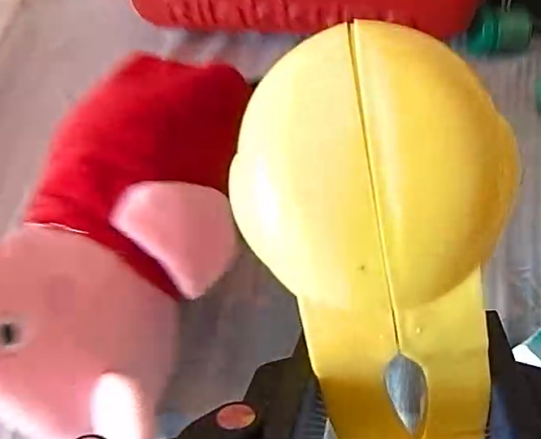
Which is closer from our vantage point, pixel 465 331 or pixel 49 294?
pixel 465 331

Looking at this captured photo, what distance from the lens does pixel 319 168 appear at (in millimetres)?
83

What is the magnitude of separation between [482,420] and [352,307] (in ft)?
0.124

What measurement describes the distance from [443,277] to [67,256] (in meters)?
0.142

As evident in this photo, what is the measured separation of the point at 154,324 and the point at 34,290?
4.9 centimetres

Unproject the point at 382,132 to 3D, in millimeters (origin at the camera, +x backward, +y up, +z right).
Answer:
(-80, 14, 18)

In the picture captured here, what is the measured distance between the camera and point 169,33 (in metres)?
0.411

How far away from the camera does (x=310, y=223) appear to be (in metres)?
0.085

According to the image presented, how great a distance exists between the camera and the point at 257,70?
361mm

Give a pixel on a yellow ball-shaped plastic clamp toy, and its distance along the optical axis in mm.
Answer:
(373, 167), 81 mm

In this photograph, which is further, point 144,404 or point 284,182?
point 144,404

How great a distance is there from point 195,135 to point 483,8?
25.4 centimetres

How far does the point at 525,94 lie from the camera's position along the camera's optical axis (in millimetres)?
311

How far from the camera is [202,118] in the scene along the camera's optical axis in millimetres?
207

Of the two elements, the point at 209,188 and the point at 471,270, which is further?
the point at 209,188

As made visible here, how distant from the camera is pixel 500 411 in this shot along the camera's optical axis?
8.0cm

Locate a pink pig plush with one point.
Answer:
[76, 264]

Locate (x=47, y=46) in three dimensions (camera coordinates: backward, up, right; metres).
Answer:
(-0.440, 0.162, -0.230)

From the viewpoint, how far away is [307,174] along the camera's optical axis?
84 mm
